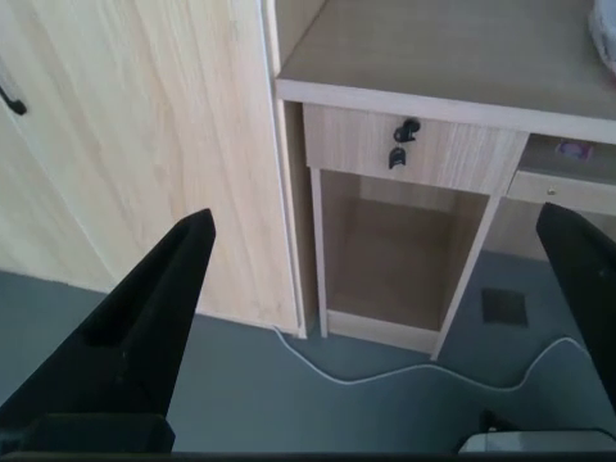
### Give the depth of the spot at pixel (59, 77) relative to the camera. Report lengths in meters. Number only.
0.616

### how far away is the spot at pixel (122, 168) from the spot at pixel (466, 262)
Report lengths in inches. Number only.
23.7

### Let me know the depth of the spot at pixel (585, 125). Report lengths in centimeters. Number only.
47.2

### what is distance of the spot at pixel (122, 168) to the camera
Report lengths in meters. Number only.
0.718

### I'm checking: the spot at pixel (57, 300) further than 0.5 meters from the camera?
Yes.

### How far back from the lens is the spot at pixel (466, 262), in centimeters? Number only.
72.4

